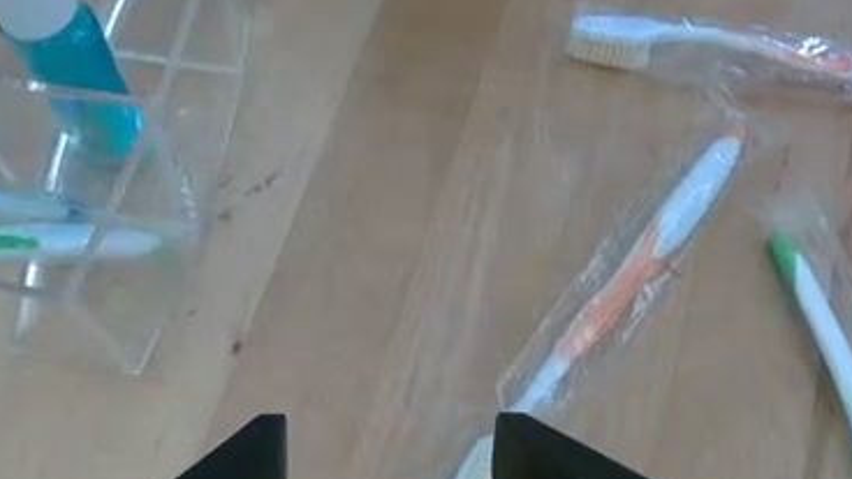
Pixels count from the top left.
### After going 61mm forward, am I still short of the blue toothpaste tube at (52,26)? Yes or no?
yes

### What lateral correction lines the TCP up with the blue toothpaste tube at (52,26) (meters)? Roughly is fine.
For the blue toothpaste tube at (52,26): 0.08m to the left.

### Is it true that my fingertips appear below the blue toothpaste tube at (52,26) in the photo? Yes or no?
Yes.

